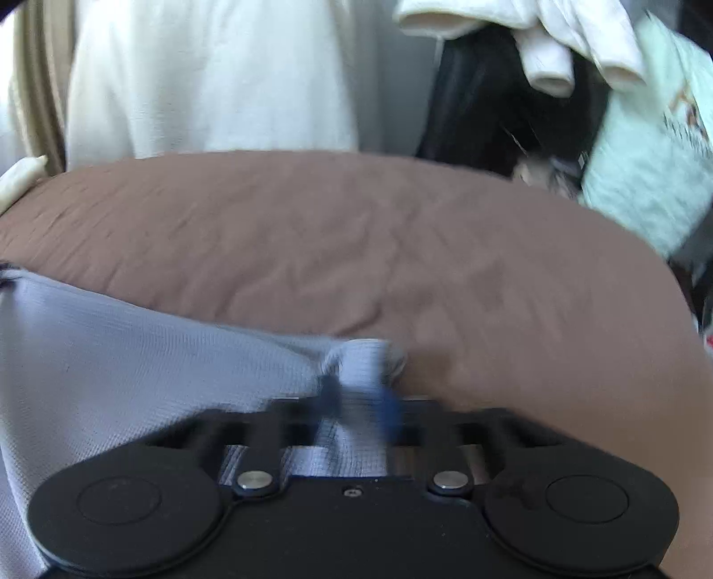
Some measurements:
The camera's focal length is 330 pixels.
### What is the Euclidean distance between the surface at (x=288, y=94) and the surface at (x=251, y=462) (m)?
0.663 meters.

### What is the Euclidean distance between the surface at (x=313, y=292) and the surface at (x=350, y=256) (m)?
0.046 meters.

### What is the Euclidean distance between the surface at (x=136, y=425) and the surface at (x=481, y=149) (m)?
0.724 meters.

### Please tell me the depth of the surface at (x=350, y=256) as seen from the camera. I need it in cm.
24.7 centimeters.

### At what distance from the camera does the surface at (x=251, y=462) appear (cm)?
6.2 centimeters.

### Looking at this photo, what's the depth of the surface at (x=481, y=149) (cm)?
61.0 centimeters.

